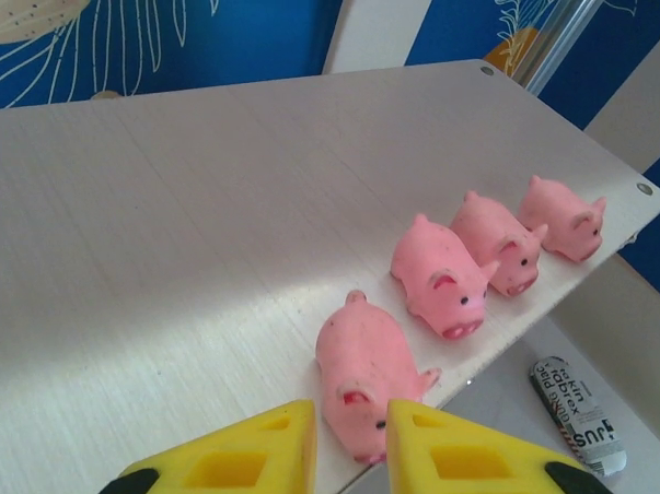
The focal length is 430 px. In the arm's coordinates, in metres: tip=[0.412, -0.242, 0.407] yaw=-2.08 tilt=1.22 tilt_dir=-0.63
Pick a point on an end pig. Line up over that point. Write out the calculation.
End pig: pixel (362, 367)
Spot straight below the gripper: (306, 478)
Offset right in the picture: about 0.009 m
Offset up in the picture: about 0.023 m
Picture right, in the arm's axes = (cos(yaw), sin(yaw)) = (cos(-2.08), sin(-2.08)) = (-0.487, -0.873)
Picture up, in the arm's axes = (-sin(yaw), cos(yaw)) = (0.873, -0.487)
Move = offset right * picture right + offset up * picture up = 0.009 * (-0.487, -0.873) + 0.023 * (0.873, -0.487) = (0.016, -0.019) m
Goal = tip + move = (0.412, -0.242) + (0.016, -0.019) = (0.428, -0.261) m
Distance to move = sqrt(0.016^2 + (-0.019)^2) = 0.025 m
Lined up already (within 0.02 m)? 0.025 >= 0.02, so no
